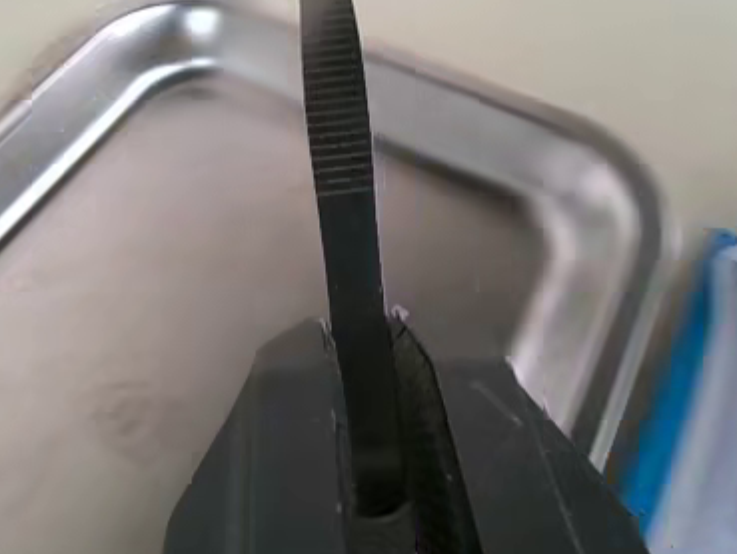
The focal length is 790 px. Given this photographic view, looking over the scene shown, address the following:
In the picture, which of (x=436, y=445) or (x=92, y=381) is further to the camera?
(x=92, y=381)

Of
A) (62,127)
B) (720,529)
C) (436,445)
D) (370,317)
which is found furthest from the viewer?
(62,127)

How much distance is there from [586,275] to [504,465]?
0.614ft

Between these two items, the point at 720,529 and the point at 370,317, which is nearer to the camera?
the point at 370,317

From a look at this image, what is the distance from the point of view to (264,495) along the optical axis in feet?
0.21

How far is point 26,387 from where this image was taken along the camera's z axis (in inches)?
8.55

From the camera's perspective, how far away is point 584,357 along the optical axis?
22.8cm

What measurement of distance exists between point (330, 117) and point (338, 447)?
0.162ft

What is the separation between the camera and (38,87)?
0.26m

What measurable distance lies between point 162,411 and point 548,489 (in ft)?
0.56

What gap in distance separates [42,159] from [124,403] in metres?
0.10

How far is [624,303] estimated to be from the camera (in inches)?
9.26

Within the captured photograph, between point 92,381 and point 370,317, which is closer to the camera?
point 370,317

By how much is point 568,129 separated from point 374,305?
190 millimetres

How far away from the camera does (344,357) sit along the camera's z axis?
0.302ft

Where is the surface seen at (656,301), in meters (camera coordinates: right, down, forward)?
(0.082, 0.007, 0.233)

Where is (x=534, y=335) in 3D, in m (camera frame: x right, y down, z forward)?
(0.048, 0.017, 0.235)

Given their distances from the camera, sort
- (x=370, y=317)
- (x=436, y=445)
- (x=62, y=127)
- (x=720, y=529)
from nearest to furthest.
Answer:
(x=436, y=445) < (x=370, y=317) < (x=720, y=529) < (x=62, y=127)

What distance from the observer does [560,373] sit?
0.23 meters

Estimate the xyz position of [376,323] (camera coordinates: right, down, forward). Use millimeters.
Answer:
(1, 5, 93)

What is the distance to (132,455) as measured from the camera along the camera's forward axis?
21.0 cm

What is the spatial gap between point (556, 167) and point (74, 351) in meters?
0.17

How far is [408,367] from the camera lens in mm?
86
